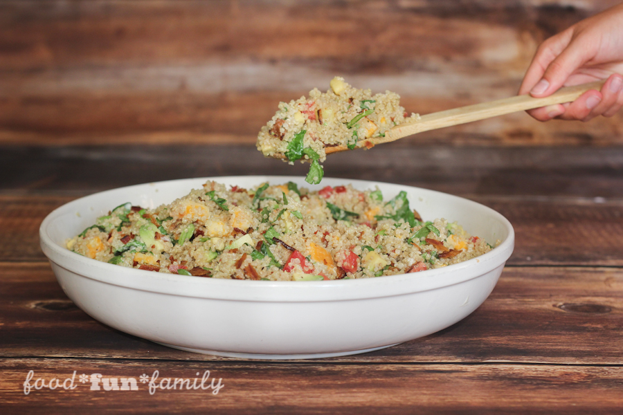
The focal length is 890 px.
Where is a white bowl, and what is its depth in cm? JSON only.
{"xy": [275, 301], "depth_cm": 53.6}
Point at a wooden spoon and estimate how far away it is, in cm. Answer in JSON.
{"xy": [474, 114], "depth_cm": 69.5}
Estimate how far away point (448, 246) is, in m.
0.652
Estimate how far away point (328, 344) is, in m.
0.560
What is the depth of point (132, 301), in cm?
55.9
